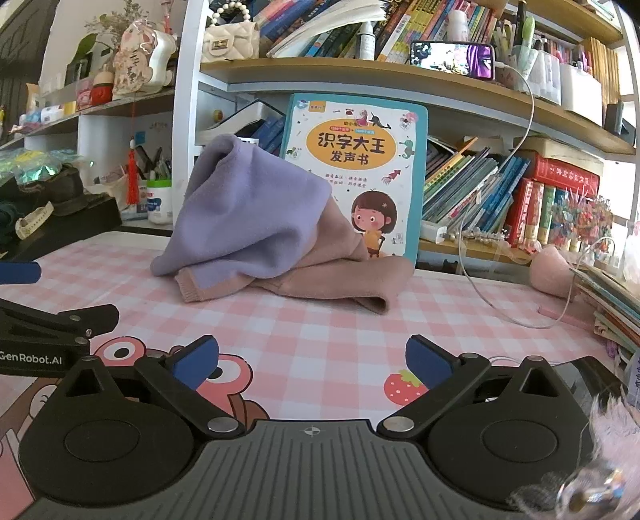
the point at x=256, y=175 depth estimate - 30.7 centimetres
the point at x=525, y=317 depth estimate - 31.0 centimetres
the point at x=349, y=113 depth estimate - 45.0 centimetres
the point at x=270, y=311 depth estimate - 30.0 centimetres
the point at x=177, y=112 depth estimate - 44.2 centimetres
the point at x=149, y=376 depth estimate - 7.0 centimetres
